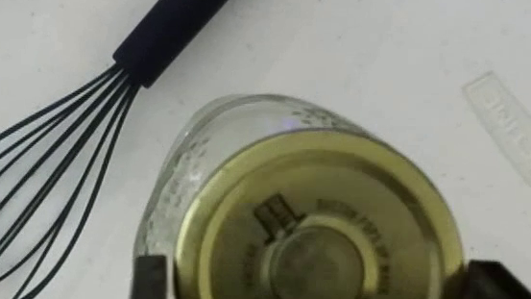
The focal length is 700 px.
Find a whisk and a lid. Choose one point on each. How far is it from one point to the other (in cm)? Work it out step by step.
Whisk: pixel (3, 213), depth ≈ 33.9 cm
Lid: pixel (319, 245), depth ≈ 15.4 cm
Offset in the image plane ≈ 11.9 cm
Depth offset = 33.9 - 15.4 = 18.5 cm
Straight-line distance = sqrt(offset in the image plane^2 + depth offset^2) = sqrt(11.9^2 + 18.5^2) = 22.0 cm
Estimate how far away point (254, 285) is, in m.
0.16
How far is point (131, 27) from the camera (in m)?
0.32
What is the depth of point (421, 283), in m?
0.15
